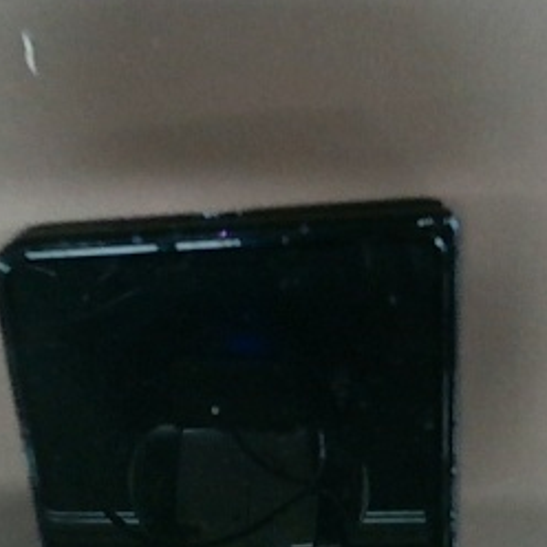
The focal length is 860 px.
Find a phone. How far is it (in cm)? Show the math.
Location: (232, 378)
Edge pixels: (36, 512), (453, 508)
Span in the image = √((453 - 36)² + (512 - 508)²) = 417 px
Physical span ≈ 6.7 cm
Distance = focal length · physical span / span in the image = 860 · 6.7 / 417 = 13.8 cm
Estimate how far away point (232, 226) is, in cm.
12.5
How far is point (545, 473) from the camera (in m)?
0.153
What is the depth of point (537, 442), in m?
0.151
